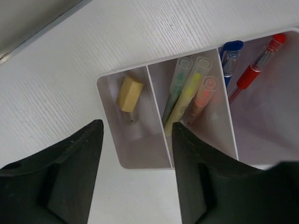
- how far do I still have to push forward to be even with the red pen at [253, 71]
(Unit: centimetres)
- 4.6 cm
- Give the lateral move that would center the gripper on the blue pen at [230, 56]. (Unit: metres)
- Right 0.065 m
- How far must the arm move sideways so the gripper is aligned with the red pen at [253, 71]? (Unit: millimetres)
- Right 91 mm
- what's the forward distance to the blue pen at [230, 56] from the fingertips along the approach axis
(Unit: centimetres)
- 4.2 cm
